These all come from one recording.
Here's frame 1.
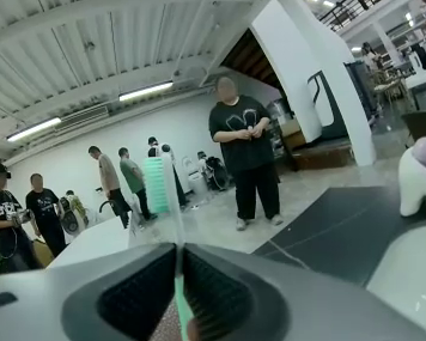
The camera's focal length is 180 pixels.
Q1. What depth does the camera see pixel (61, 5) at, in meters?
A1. 0.91 m.

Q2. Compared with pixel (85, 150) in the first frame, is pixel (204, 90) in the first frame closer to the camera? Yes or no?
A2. No.

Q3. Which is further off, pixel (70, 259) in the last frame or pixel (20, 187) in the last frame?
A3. Pixel (20, 187) in the last frame.

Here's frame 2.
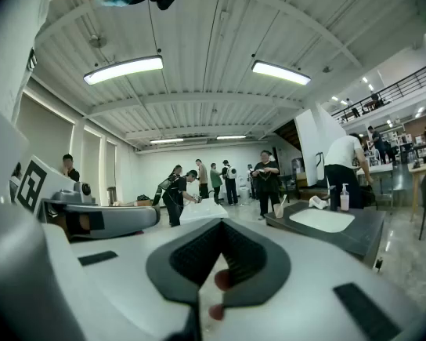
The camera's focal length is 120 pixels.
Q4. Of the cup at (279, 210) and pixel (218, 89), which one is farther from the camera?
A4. Pixel (218, 89).

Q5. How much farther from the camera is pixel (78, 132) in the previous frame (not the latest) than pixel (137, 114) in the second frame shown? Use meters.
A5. 0.58 m.

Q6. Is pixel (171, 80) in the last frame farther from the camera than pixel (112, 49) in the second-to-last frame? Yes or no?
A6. No.

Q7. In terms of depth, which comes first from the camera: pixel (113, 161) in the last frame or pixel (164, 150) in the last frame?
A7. Pixel (113, 161) in the last frame.

